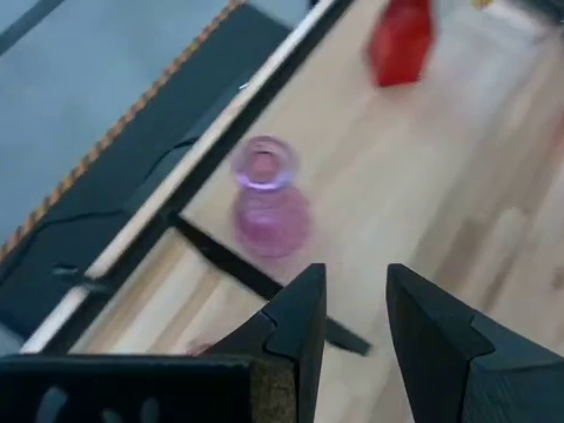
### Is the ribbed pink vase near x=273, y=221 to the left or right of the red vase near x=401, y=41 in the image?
Left

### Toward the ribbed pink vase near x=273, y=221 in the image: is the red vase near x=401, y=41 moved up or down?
Down

